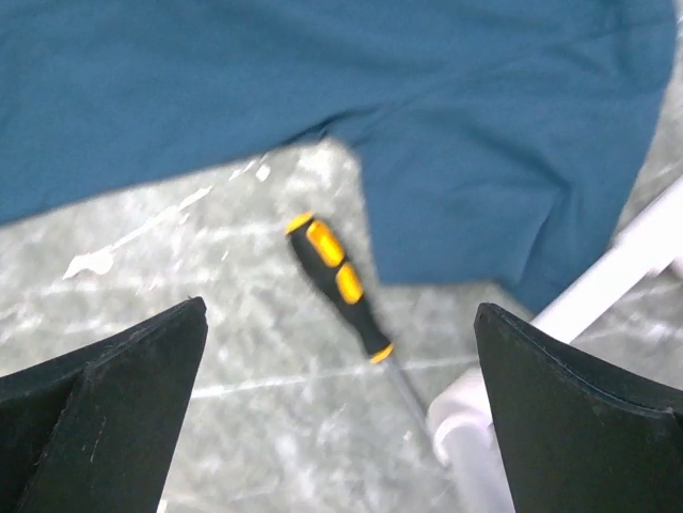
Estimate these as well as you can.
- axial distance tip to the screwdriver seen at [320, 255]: 99 mm
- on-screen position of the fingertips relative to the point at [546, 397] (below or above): above
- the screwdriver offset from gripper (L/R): 16 mm to the left
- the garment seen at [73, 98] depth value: 286 mm
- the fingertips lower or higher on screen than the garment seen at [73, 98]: lower
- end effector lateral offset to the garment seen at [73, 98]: 172 mm to the left
